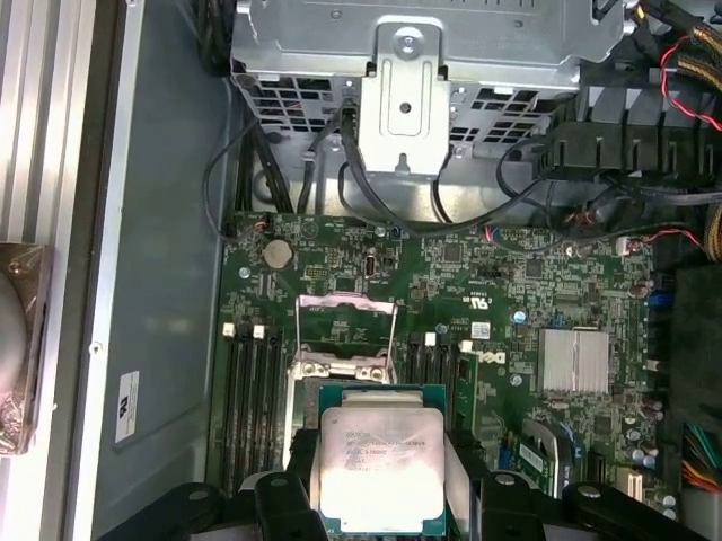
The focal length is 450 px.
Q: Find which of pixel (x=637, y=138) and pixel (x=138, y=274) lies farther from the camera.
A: Pixel (x=637, y=138).
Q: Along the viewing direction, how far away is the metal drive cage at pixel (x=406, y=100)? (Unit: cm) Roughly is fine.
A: 24 cm.
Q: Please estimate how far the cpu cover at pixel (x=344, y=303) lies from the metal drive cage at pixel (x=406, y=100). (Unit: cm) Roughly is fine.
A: 14 cm.
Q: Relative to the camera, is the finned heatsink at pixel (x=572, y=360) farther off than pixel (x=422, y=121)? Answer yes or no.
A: Yes.
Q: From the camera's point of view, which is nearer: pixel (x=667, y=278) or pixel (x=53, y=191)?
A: Pixel (x=667, y=278).
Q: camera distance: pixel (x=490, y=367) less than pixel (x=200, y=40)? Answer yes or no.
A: No.
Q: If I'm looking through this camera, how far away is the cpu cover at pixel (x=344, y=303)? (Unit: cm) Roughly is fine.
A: 32 cm.
